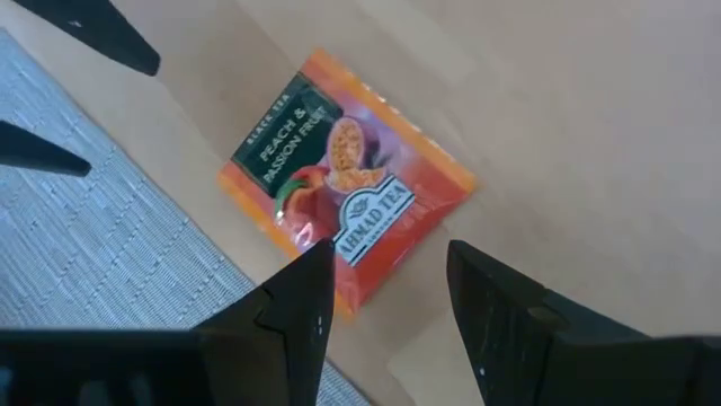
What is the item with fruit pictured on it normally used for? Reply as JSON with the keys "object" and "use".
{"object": "tea packet", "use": "making a cup of fruit-flavoured black tea"}
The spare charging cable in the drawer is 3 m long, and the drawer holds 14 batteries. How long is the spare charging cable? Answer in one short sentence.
The spare charging cable is 3 m long.
Would moving the gripper 2 cm in its pointing direction leave it still before the sachet seen at (339,169)?
yes
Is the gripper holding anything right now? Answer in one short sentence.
No, its jaws are open and nothing is held between them.
Lateral offset direction of the sachet seen at (339,169) relative to the TCP: left or right?
left
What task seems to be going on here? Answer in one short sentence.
The gripper seems to be lining up to pick up the tea packet, or to have just let go of it.
Identify whether the end effector should move up or down in the wrist image to point at the sachet seen at (339,169).
up
